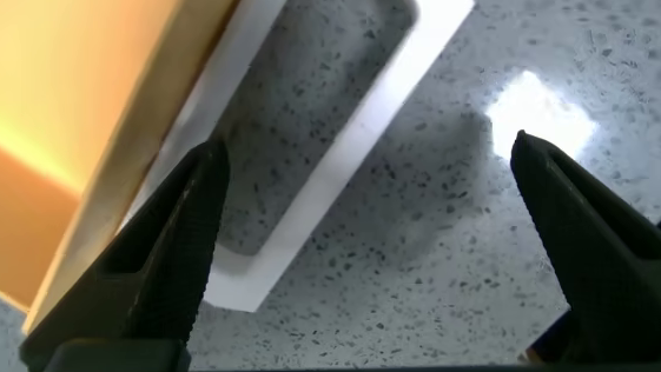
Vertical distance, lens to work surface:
15.5 cm
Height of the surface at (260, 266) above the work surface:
3.0 cm
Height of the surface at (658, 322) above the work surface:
9.3 cm
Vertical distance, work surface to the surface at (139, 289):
9.8 cm
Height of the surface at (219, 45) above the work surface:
2.8 cm
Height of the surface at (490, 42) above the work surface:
0.0 cm
